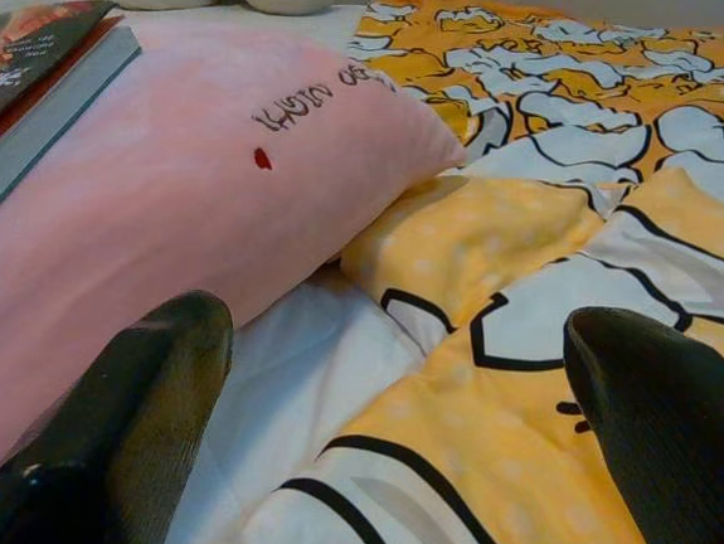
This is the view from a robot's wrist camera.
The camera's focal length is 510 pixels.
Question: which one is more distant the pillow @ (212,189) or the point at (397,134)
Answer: point at (397,134)

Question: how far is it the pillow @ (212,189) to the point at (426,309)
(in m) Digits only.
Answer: 0.131

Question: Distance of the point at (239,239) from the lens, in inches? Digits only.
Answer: 8.0

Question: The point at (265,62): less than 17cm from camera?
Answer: no

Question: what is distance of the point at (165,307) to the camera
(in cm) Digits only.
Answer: 9.0

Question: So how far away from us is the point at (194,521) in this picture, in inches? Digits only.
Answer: 7.5

